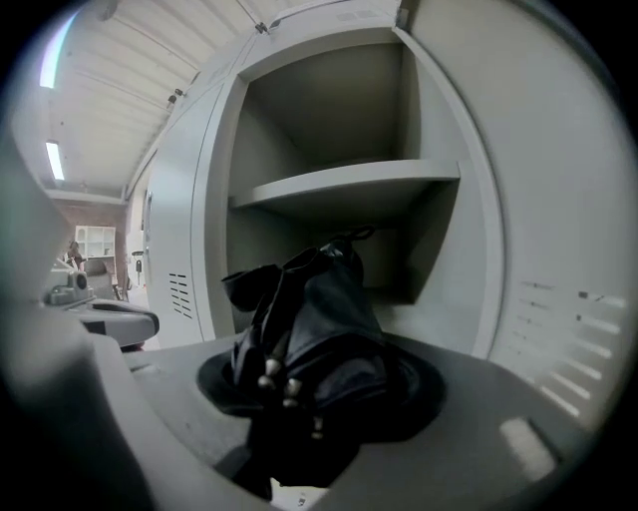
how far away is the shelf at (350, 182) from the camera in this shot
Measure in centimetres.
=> 14.8 cm
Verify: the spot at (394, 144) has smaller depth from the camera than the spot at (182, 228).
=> no
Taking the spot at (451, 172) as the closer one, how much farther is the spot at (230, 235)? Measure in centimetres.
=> 8.5 cm
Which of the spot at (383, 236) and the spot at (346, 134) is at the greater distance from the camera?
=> the spot at (383, 236)
